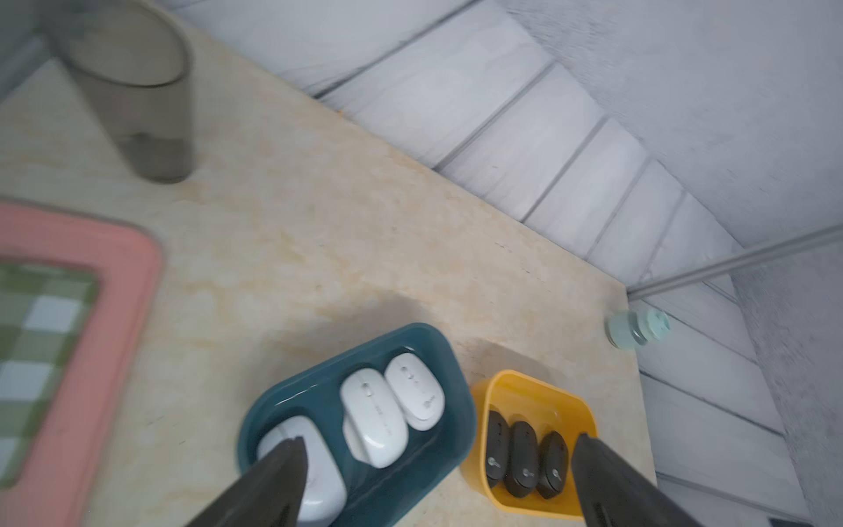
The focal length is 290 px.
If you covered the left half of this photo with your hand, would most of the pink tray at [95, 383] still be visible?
No
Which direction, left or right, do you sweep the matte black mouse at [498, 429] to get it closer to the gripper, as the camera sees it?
Left
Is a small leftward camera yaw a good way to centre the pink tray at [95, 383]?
Yes
